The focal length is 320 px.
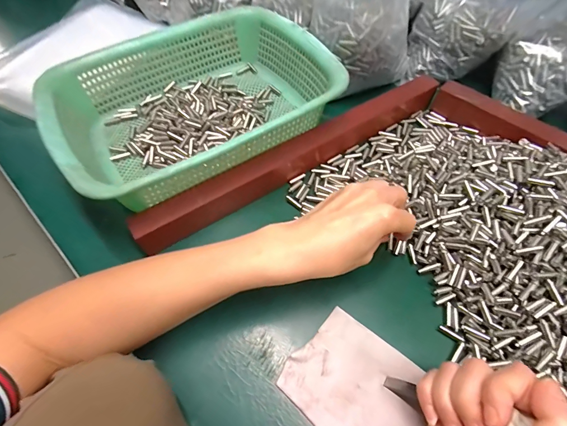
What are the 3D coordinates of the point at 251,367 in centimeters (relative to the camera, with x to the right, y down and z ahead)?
(-2.7, 12.7, 26.0)

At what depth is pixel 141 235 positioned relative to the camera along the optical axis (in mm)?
282

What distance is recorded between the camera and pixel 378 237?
9.33 inches

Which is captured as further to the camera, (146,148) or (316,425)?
(146,148)

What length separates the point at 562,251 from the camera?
0.865 ft

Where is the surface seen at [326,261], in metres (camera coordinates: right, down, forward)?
(0.032, 0.036, 0.235)

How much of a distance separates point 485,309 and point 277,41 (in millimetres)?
384

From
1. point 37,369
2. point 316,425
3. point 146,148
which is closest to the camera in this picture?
point 37,369

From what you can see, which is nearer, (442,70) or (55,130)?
(55,130)

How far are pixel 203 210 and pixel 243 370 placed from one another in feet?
0.485

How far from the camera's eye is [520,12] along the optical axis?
0.385 metres

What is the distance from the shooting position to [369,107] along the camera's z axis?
378mm

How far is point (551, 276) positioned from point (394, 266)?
4.79 inches

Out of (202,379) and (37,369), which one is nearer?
(37,369)

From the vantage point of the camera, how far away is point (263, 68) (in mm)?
455

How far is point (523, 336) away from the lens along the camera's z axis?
0.251 m

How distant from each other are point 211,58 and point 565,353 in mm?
490

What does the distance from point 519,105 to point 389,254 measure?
0.261m

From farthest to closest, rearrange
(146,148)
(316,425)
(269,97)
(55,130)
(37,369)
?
1. (269,97)
2. (146,148)
3. (55,130)
4. (316,425)
5. (37,369)

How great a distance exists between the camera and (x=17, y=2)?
2.113 ft

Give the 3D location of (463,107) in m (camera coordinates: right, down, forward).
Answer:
(0.224, -0.131, 0.394)

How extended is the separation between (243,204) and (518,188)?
26.9cm

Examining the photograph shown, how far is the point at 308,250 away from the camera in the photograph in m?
0.233
